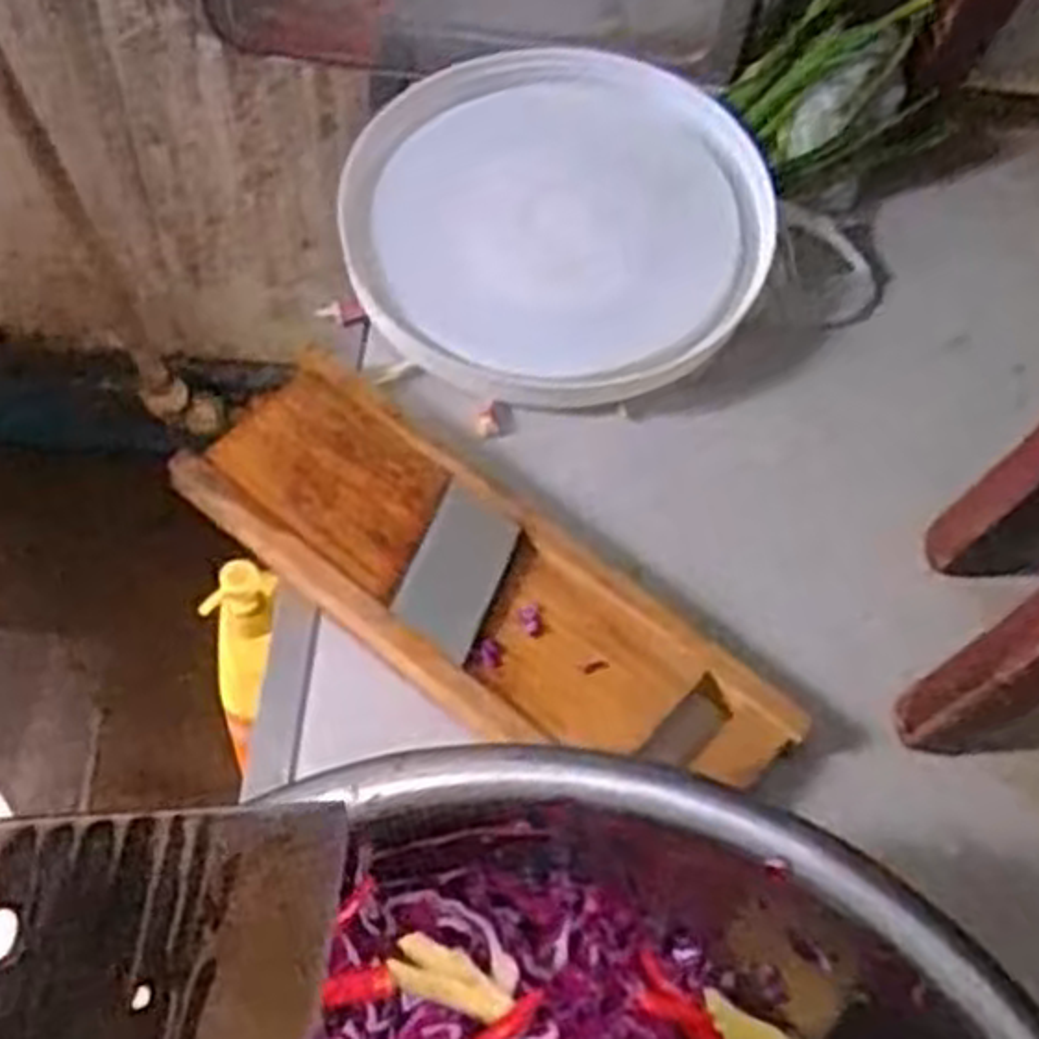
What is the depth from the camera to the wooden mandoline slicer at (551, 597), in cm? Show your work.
Opposite edges: (240, 415), (738, 783)
Physical size parallel to the image plane ≈ 28.5 cm
Size in pixels = √((738 − 240)² + (783 − 415)²) = 619 px
Focal length ≈ 1300 px
Distance from the camera = focal length × physical size / size in pixels = 1300 × 28.5 / 619 = 59.9 cm
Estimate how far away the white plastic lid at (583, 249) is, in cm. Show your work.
Opposite edges: (336, 227), (778, 227)
Physical size parallel to the image plane ≈ 24.1 cm
Size in pixels = 778 − 336 = 442 px
Distance from the camera = focal length × physical size / size in pixels = 1300 × 24.1 / 442 = 70.9 cm
